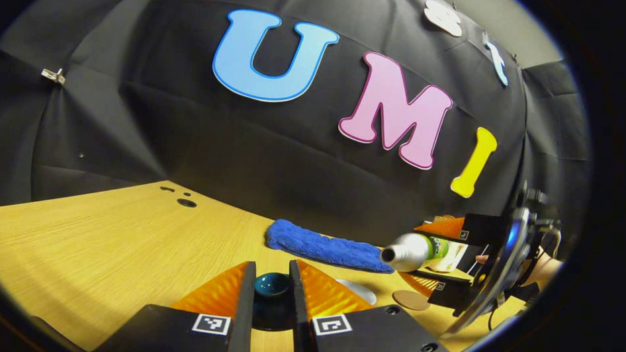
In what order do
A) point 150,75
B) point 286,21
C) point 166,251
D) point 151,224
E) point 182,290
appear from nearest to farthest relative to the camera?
point 182,290, point 166,251, point 151,224, point 150,75, point 286,21

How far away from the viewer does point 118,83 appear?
34.8cm

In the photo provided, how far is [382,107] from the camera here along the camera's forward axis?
1.880 ft

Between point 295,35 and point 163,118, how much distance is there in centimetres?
47.7

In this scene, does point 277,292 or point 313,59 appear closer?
point 277,292

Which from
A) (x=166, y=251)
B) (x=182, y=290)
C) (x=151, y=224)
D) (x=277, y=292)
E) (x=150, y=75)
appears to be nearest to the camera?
(x=277, y=292)

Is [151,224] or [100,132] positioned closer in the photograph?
[151,224]

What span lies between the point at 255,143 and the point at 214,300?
511 mm

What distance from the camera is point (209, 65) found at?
454mm

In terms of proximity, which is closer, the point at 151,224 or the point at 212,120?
the point at 151,224

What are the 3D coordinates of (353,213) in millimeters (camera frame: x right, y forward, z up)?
(127, 641, -130)

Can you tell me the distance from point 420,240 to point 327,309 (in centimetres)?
22.7

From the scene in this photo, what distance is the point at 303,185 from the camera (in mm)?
601

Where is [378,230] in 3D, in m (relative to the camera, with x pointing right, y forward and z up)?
(0.224, 0.669, -0.205)

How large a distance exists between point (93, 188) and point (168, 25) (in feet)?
2.044

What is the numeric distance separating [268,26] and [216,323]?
70.2cm

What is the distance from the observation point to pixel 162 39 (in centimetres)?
37.8

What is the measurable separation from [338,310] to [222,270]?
0.798 ft

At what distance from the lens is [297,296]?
0.311ft

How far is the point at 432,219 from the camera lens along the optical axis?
2.229ft

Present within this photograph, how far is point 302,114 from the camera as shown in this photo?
0.547 meters

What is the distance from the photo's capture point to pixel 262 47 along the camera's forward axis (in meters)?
0.479

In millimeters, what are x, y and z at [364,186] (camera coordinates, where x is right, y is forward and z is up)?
(155, 622, -37)
